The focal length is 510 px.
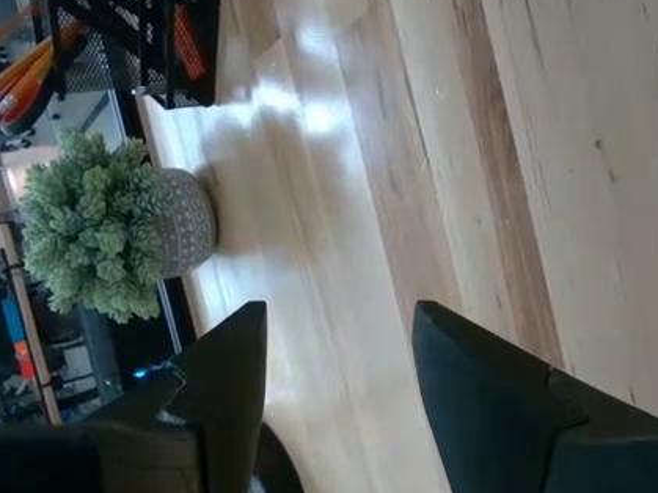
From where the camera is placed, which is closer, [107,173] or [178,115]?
[107,173]

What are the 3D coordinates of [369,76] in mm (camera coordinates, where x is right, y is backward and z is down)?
(20, -256, -86)

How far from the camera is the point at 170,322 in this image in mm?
538

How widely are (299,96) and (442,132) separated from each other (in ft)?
0.358

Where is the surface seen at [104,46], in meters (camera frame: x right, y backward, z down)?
(-0.168, -0.368, -0.149)

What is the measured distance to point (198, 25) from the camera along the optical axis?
1.179 feet

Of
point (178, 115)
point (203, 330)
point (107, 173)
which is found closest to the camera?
point (107, 173)

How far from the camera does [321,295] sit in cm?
33.7

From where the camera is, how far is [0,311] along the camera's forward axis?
2.622 metres

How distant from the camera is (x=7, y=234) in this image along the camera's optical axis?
2638 mm

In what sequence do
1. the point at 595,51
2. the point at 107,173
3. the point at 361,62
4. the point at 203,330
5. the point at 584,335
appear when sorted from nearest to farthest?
the point at 595,51
the point at 584,335
the point at 361,62
the point at 107,173
the point at 203,330

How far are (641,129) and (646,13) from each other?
0.115ft

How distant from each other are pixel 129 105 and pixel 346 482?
415 millimetres

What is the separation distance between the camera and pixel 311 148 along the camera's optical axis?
30.7 cm

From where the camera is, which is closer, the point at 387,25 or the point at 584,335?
the point at 584,335

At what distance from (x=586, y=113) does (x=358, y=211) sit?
0.132 m

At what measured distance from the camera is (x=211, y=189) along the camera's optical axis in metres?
0.432

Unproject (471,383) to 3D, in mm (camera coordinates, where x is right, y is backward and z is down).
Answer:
(22, -80, 21)

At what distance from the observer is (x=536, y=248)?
0.207m

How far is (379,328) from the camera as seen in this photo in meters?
0.297

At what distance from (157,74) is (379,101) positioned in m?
0.210

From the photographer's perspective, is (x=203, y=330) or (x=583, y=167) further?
(x=203, y=330)

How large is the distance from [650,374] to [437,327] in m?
0.134
